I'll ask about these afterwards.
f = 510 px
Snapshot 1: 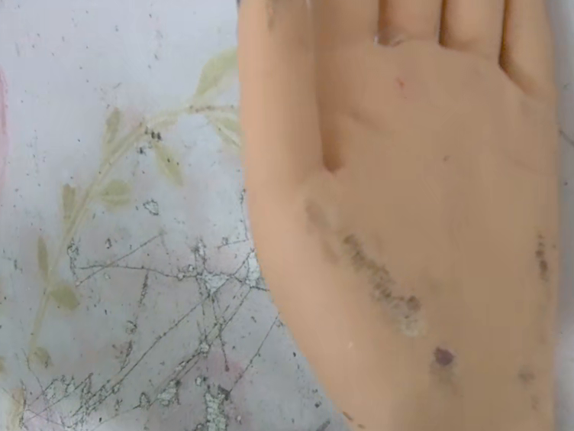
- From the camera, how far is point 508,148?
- 12.6 cm
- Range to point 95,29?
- 27.5 cm
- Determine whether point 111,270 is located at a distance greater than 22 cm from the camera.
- Yes
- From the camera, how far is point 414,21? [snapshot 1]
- 13.4 cm
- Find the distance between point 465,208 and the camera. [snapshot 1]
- 12.0 cm
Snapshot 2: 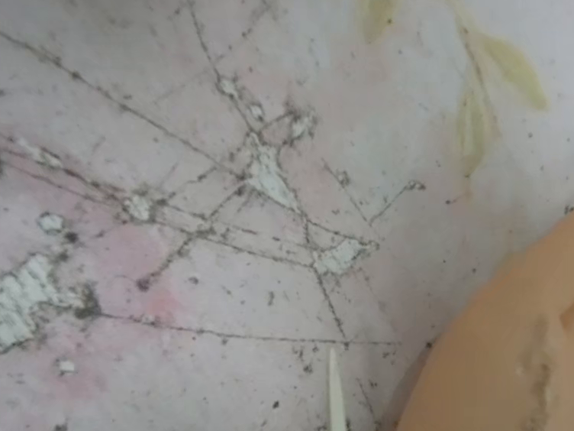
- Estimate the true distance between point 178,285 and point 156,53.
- 4.8 cm
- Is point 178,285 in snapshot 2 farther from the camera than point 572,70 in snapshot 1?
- No
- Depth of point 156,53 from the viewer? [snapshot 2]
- 12.3 cm
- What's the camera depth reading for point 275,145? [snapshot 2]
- 12.9 cm
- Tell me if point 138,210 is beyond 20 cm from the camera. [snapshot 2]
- No
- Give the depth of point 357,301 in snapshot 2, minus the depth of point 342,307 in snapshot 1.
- 2.0 cm
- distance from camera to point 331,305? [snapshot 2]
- 12.9 cm
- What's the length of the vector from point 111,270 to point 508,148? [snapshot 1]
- 21.8 cm
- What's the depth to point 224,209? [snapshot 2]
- 12.3 cm
